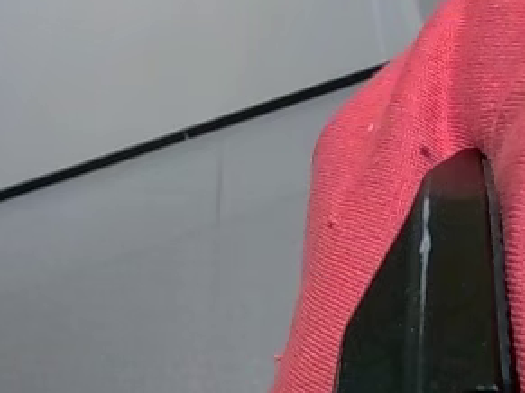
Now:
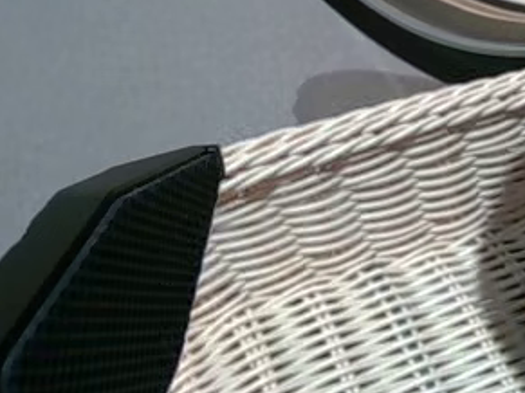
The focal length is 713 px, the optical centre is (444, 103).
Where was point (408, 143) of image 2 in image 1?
out of view
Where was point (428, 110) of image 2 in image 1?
out of view
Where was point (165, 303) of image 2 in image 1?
on the gripper
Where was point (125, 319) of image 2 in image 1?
on the gripper
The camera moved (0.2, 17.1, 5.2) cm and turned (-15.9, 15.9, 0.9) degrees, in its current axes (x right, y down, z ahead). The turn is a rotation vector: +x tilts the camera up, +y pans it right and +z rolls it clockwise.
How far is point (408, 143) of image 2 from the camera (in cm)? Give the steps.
In image 1: out of view, so can't triangulate
Depth by eye ≈ 28.1 cm
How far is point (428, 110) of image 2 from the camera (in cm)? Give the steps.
In image 1: out of view, so can't triangulate
Depth by eye ≈ 28.3 cm
